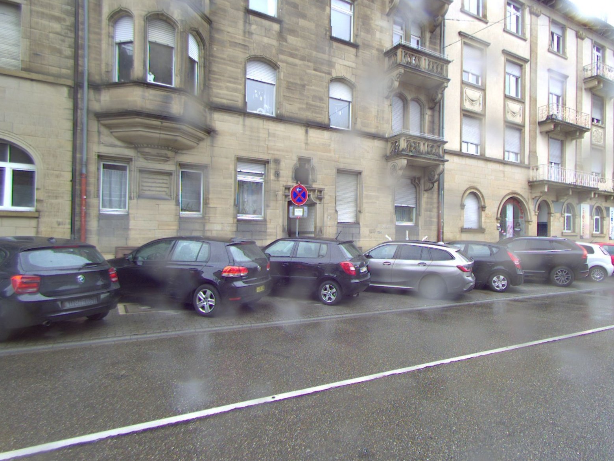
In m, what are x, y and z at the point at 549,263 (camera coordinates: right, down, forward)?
(8.73, 1.14, 13.43)

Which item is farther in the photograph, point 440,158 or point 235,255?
point 440,158

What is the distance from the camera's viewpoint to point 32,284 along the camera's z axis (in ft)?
18.8

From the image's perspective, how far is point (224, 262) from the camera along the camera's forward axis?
771 centimetres

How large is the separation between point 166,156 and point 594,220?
28458mm

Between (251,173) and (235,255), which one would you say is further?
(251,173)

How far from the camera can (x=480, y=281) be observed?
12.7 m

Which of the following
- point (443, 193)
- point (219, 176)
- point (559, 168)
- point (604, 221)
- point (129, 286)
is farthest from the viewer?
point (604, 221)

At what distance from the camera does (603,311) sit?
1431cm

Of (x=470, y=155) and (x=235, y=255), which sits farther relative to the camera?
(x=470, y=155)

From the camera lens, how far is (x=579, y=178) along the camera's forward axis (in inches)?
910

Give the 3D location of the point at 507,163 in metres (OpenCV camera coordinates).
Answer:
(11.27, -3.59, 21.14)

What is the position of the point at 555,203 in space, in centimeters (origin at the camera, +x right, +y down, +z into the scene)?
(1563, -162, 2338)

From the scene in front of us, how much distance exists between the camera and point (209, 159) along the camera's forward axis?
44.5 ft

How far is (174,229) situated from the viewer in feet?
42.9

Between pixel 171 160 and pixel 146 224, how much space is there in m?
2.14

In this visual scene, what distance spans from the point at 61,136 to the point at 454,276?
38.4 ft

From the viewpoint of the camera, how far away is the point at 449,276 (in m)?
9.97

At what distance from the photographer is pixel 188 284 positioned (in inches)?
310

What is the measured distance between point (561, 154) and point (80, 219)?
26.3 meters

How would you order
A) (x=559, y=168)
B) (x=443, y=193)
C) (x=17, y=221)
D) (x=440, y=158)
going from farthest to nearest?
(x=559, y=168)
(x=443, y=193)
(x=440, y=158)
(x=17, y=221)

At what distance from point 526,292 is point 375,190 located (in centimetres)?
756

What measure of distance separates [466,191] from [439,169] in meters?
3.47
